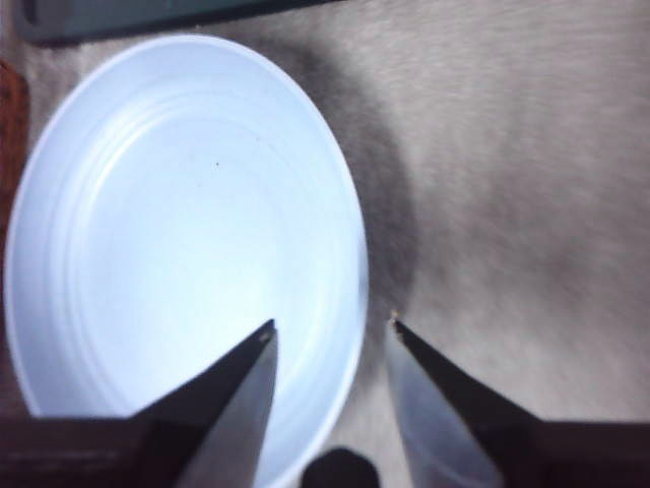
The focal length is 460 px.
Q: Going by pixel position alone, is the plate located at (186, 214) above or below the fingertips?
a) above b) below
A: a)
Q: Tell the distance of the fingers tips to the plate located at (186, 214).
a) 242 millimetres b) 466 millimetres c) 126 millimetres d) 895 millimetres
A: c)
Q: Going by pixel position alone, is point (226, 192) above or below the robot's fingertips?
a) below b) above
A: b)
